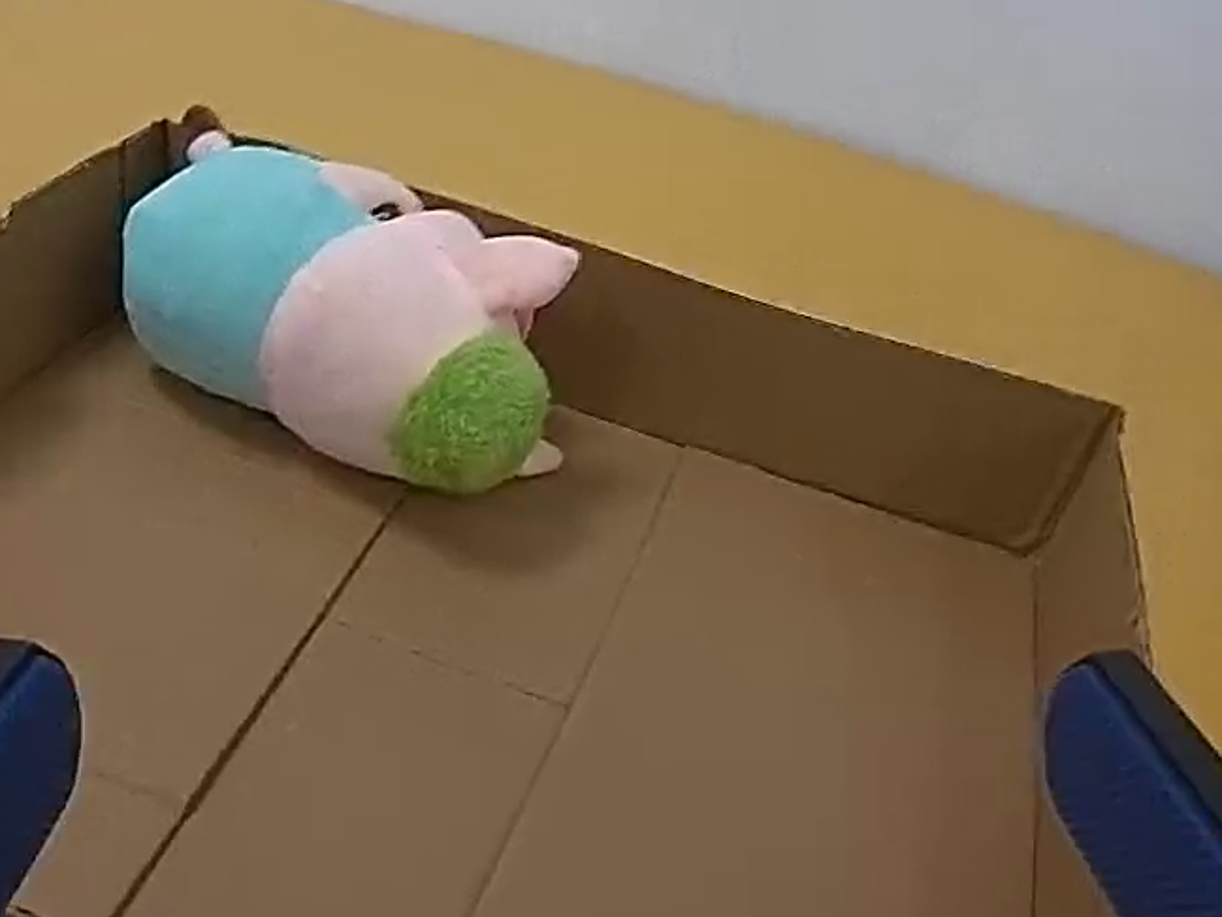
Q1. What would you say the width of the plush toy at (281,281) is?
A1. Something like 4.3in.

Q2. For this image, determine the depth of the cardboard container at (605,842).
A2. Somewhere near 12.7in.

